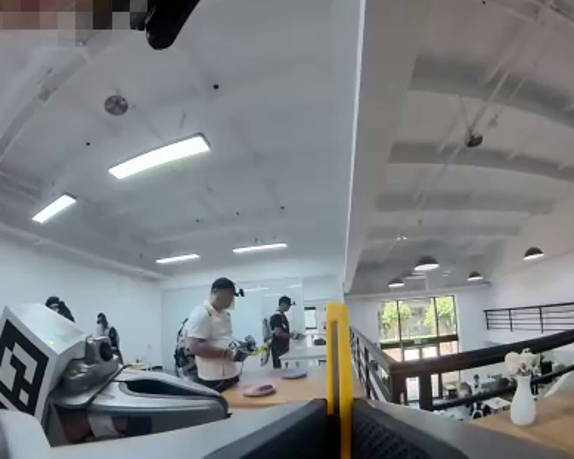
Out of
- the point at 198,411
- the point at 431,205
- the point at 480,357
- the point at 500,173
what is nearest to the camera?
the point at 198,411

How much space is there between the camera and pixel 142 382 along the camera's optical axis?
16.1 cm

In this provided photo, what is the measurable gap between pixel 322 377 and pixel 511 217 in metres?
6.676

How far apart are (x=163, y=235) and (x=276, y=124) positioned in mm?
4366

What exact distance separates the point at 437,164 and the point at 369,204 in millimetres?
2439

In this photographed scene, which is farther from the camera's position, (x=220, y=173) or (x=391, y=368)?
(x=220, y=173)

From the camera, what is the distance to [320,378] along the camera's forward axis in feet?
4.902

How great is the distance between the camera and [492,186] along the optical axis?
365.3cm

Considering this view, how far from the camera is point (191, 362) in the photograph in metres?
1.668

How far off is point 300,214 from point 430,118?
130.51 inches

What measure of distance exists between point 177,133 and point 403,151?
3322mm

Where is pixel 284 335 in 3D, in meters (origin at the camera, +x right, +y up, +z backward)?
(-0.091, -1.569, -3.105)

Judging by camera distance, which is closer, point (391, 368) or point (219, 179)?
point (391, 368)

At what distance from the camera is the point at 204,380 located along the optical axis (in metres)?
1.521

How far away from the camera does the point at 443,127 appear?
2.704m

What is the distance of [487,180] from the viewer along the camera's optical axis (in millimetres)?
3526

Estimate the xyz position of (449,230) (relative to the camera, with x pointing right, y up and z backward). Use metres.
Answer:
(4.414, 0.163, -5.190)

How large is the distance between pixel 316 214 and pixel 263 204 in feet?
4.145

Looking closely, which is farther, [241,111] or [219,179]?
[219,179]

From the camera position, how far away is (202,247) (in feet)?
20.445

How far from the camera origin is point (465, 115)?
93.02 inches

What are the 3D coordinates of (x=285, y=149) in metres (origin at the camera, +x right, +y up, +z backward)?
(-0.045, 1.211, -3.475)

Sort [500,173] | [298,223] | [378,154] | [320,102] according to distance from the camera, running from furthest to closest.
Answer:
[298,223], [500,173], [320,102], [378,154]
